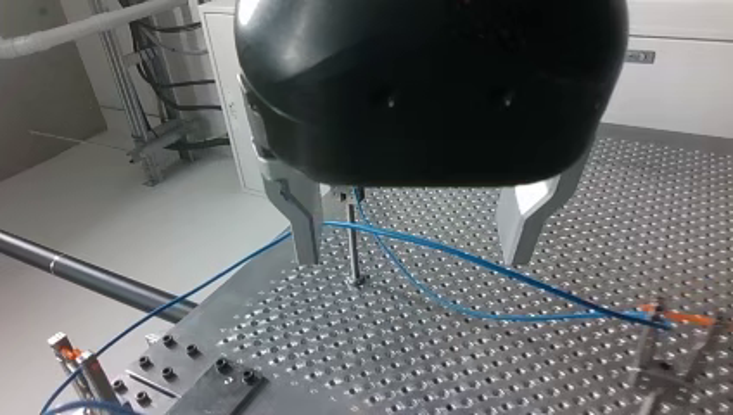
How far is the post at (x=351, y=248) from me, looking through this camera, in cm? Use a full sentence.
In this image, the depth of the post at (x=351, y=248) is roughly 54 centimetres.
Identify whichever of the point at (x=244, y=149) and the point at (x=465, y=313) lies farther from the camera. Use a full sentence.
Of the pair the point at (x=244, y=149) and the point at (x=465, y=313), the one farther out is the point at (x=244, y=149).
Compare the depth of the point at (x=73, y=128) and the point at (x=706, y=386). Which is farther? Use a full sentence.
Comparing the point at (x=706, y=386) and the point at (x=73, y=128), the more distant object is the point at (x=73, y=128).
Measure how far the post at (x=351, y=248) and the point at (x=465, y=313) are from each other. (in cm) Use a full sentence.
Going straight from the post at (x=351, y=248) to the point at (x=465, y=313) covers 13 centimetres.
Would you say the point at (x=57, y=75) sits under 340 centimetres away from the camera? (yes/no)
yes
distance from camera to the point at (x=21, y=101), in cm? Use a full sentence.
The point at (x=21, y=101) has a depth from the camera of 232 centimetres.
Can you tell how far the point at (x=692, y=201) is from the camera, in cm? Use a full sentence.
From where the picture was taken, the point at (x=692, y=201) is about 66 centimetres away.
